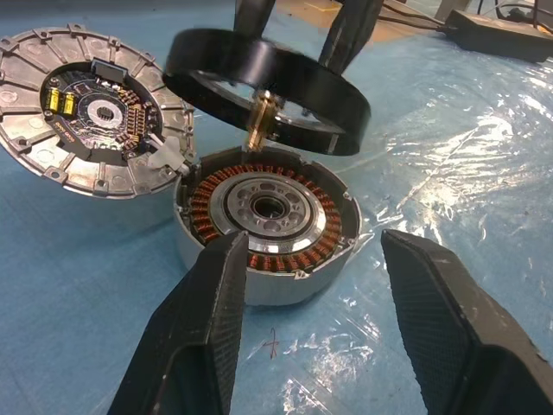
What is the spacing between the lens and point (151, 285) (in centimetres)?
16.3

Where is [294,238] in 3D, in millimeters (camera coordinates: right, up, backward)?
(7, -12, -161)

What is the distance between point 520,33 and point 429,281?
0.74 metres

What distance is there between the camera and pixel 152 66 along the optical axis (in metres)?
0.19

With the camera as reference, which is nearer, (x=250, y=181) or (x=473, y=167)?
(x=250, y=181)

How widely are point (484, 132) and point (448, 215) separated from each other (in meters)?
0.18

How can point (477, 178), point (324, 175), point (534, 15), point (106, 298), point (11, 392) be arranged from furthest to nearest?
point (534, 15), point (477, 178), point (324, 175), point (106, 298), point (11, 392)

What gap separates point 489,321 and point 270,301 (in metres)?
0.10

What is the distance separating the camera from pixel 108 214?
188 millimetres

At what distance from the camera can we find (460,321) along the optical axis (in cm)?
6.2

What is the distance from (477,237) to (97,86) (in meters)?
0.26

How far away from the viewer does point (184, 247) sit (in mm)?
154

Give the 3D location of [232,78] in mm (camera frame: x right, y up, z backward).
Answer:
(-15, 42, -106)

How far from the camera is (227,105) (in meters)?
0.18

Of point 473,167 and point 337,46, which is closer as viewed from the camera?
point 337,46

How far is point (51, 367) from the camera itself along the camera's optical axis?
13.1cm

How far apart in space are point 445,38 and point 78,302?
776 mm

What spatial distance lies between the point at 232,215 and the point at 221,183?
24mm

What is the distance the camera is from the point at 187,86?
158 mm

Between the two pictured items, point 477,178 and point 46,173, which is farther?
point 477,178

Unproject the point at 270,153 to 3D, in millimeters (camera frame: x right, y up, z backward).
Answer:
(-5, 34, -198)

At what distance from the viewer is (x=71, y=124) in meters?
0.15

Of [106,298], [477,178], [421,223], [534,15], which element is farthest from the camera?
[534,15]
